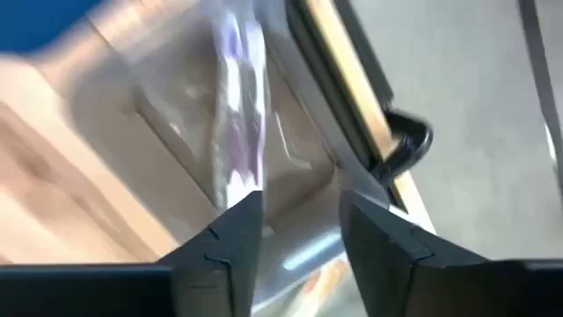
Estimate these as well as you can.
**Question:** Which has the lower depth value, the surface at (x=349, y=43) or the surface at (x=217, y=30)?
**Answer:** surface at (x=217, y=30)

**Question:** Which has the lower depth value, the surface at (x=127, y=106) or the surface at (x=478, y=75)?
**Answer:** surface at (x=127, y=106)

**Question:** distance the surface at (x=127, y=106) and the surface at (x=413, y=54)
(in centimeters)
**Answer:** 121.1

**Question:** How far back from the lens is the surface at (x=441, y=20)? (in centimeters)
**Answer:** 114.7

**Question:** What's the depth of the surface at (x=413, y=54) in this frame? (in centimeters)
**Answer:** 116.6

